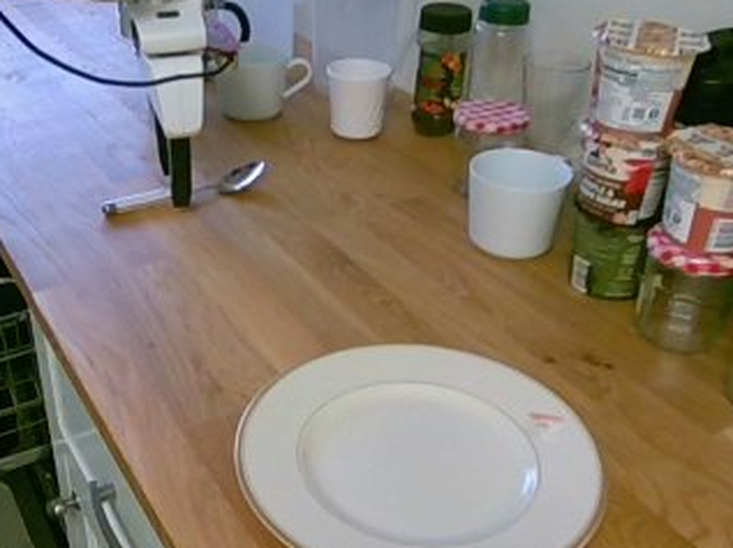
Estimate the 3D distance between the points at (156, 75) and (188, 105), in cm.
4.1
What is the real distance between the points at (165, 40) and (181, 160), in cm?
13.4
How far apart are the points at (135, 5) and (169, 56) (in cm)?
6.4
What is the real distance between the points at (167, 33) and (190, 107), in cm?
7.0
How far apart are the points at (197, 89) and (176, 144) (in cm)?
7.9
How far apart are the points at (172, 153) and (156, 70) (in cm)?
10.2
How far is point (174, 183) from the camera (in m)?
0.94
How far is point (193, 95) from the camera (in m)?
0.85
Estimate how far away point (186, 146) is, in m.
0.92
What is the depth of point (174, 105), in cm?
84.9
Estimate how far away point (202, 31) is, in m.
0.84
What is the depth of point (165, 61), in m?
0.84
